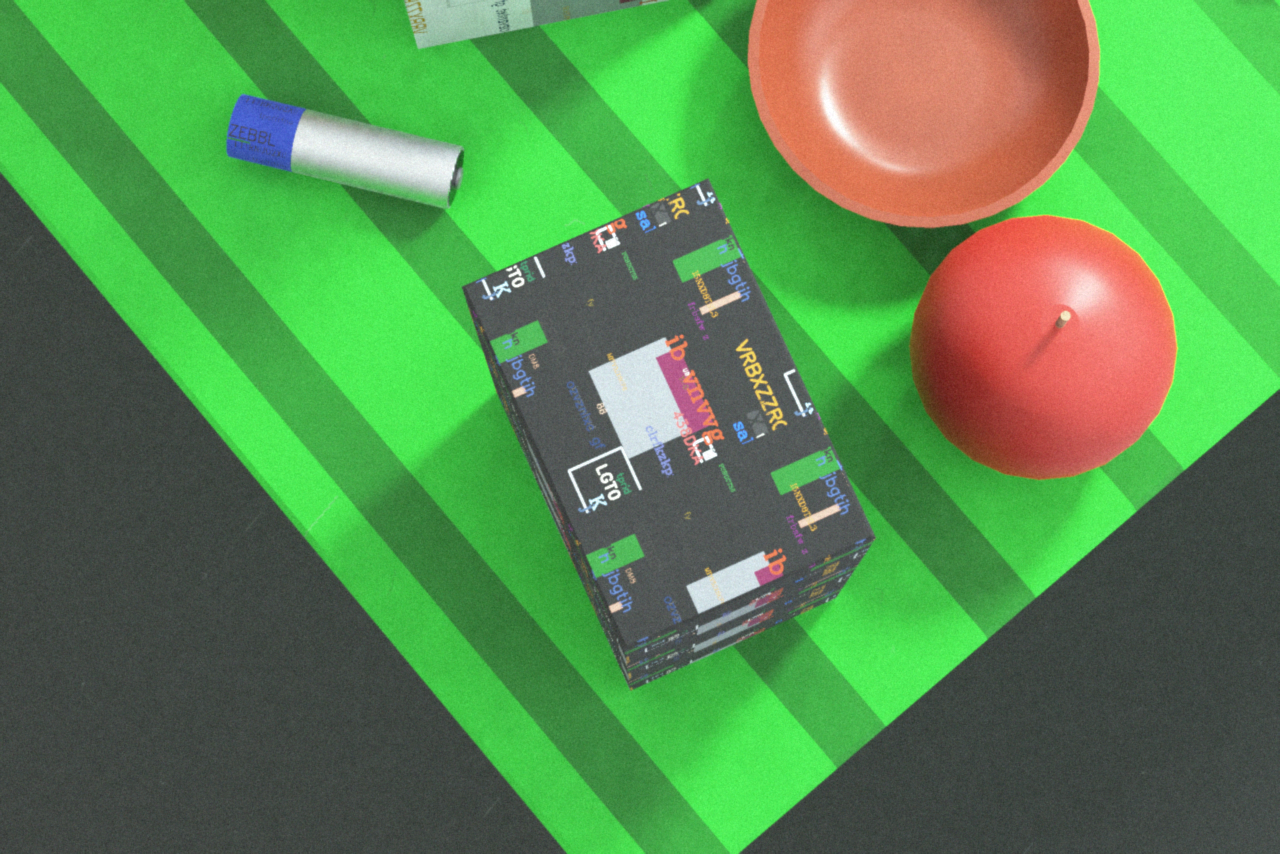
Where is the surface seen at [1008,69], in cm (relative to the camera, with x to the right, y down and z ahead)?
(10.6, -10.2, 79.7)

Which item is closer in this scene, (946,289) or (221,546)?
(946,289)

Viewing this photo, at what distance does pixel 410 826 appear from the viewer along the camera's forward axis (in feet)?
4.528

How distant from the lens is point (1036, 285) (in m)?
0.726

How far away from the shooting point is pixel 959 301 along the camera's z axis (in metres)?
0.733

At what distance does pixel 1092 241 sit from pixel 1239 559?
0.697 meters

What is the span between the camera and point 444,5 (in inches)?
30.28

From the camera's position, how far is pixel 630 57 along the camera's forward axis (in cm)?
80.3

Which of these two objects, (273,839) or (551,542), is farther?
(273,839)

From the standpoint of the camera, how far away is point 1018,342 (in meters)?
0.723

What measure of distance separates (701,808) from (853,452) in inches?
4.27

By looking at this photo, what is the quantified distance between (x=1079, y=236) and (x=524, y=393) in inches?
6.95

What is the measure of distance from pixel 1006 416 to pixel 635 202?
133 mm

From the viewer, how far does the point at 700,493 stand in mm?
638

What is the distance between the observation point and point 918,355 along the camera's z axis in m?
0.747

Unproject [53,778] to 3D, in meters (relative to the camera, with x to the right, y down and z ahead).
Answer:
(-0.292, 0.175, 1.385)

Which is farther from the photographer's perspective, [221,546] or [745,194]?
[221,546]
